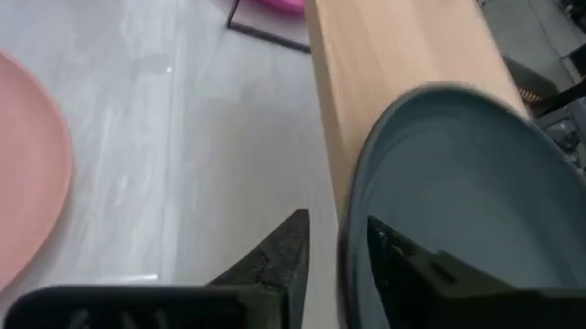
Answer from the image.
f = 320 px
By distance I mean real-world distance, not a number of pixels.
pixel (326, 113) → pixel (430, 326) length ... 10.4 cm
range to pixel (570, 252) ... 16.2 cm
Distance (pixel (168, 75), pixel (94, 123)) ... 7.3 cm
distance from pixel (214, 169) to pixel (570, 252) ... 23.7 cm
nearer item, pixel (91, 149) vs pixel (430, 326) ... pixel (430, 326)
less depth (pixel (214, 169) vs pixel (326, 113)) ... pixel (326, 113)
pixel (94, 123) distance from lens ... 23.2 cm
